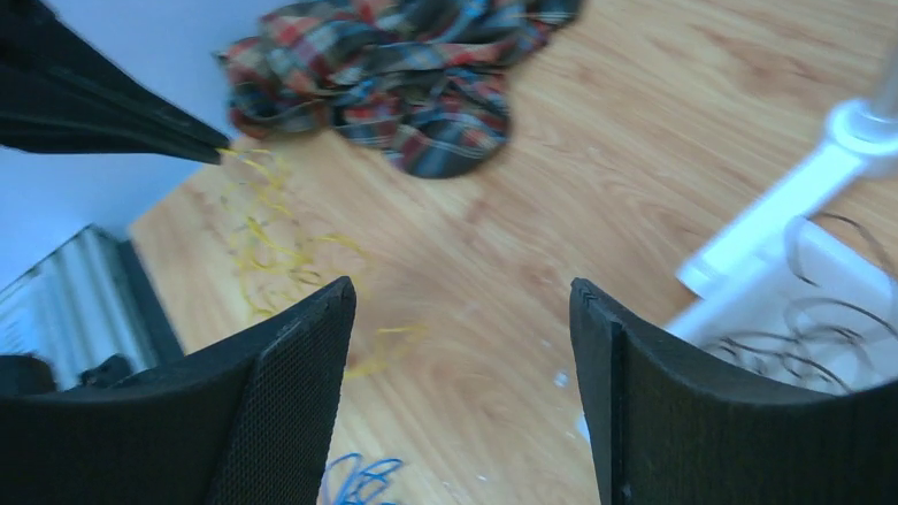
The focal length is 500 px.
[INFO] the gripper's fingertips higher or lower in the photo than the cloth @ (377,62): lower
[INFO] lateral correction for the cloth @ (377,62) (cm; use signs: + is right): -9.9
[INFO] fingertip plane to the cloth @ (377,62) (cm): 35.3
